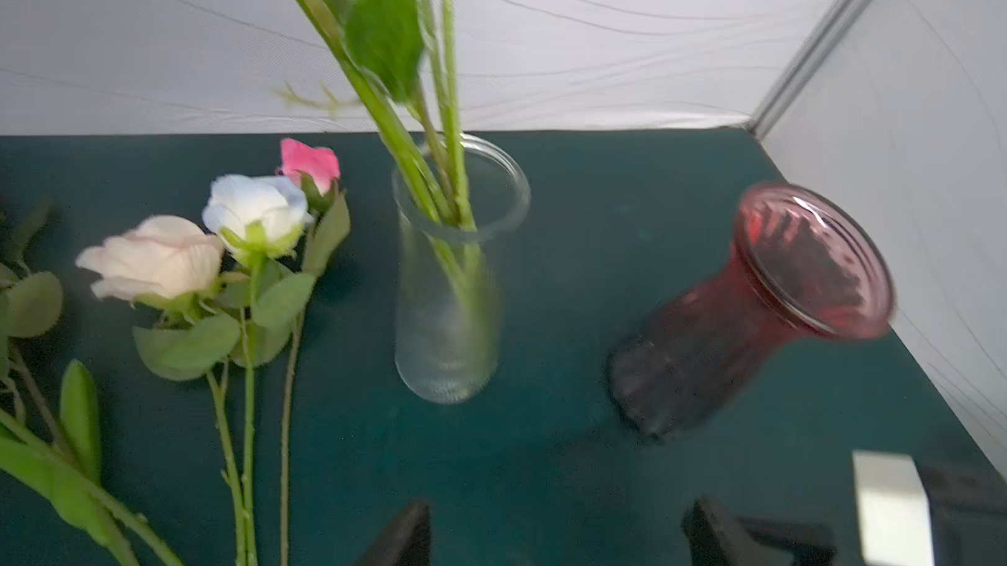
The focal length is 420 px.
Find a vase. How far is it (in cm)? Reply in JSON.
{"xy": [840, 280], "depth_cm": 24.4}
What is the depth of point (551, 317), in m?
0.414
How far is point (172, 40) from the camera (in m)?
0.357
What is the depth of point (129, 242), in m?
0.287
